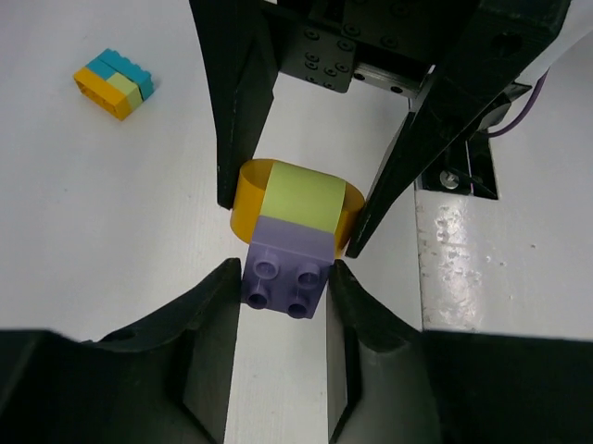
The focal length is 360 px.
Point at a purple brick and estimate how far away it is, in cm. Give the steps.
Pixel: (289, 261)
Endpoints: (277, 310), (299, 225)
Apparent span = √((299 - 277)² + (310 - 225)²) = 88 px
Real span ≈ 3.4 cm
Distance = focal length · real span / apparent span = 360 · 3.4 / 88 = 13.9 cm
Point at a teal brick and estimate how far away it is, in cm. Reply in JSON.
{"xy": [120, 64], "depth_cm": 43.0}
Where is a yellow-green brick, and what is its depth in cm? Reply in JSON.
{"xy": [124, 85], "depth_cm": 42.1}
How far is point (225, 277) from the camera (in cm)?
12.0
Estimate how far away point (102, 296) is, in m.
0.373
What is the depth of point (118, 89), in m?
0.418
